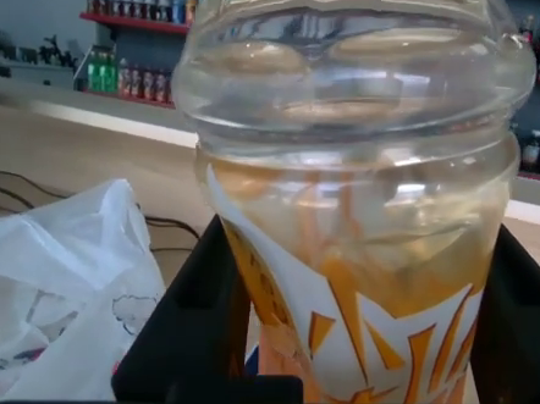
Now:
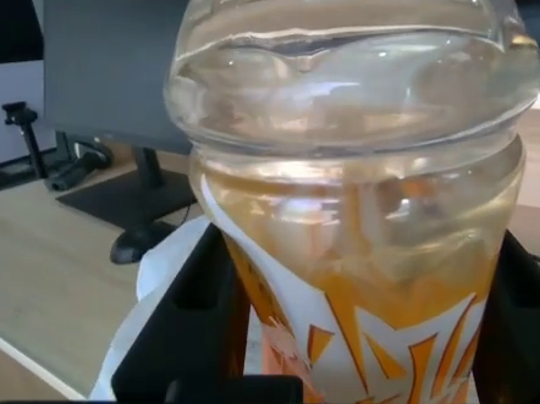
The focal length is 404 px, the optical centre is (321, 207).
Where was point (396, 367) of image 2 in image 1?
moved
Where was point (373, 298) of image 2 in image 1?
moved
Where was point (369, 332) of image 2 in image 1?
moved
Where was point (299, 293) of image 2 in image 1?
moved
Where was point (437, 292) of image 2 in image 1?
moved
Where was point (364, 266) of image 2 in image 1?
moved
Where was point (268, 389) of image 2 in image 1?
on the gripper
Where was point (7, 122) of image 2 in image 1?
out of view
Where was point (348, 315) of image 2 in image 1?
moved
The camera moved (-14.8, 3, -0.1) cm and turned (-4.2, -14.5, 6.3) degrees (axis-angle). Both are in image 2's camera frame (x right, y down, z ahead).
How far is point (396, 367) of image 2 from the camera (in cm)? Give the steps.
In image 1: it moved, so can't triangulate
Estimated depth ≈ 8.4 cm
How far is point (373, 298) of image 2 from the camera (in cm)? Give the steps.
In image 1: it moved, so can't triangulate
Estimated depth ≈ 7.6 cm
